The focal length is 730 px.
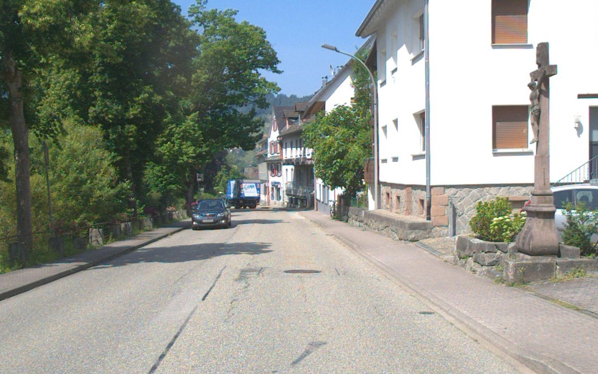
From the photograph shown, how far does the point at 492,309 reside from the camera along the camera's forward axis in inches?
387

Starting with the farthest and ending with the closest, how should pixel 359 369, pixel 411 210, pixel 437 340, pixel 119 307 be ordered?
pixel 411 210
pixel 119 307
pixel 437 340
pixel 359 369

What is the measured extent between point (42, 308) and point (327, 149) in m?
26.6

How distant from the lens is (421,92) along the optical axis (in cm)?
2249

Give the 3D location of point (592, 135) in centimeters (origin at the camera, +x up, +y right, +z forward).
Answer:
(148, 884, 2177)

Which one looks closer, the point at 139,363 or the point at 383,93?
the point at 139,363

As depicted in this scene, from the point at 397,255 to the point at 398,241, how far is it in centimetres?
362

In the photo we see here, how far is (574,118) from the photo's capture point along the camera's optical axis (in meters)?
20.8

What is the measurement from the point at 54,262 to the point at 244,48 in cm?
4508

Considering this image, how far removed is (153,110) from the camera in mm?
35692

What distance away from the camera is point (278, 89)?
200 ft

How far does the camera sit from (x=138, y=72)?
115 ft

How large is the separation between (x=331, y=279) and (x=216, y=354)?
275 inches

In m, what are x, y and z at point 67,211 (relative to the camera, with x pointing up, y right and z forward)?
(-0.81, -8.01, 25.19)

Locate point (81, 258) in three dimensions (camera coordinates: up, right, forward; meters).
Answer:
(-1.79, -5.77, 19.24)

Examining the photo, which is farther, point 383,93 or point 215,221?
point 215,221

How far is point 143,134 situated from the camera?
35.8 metres

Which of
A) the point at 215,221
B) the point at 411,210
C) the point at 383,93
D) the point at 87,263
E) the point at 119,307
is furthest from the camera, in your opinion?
the point at 215,221

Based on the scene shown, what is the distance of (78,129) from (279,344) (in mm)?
25595

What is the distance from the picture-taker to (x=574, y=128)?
2079 cm

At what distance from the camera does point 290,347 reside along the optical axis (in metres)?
7.58

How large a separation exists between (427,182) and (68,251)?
10.6 meters

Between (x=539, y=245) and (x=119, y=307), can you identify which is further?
(x=539, y=245)
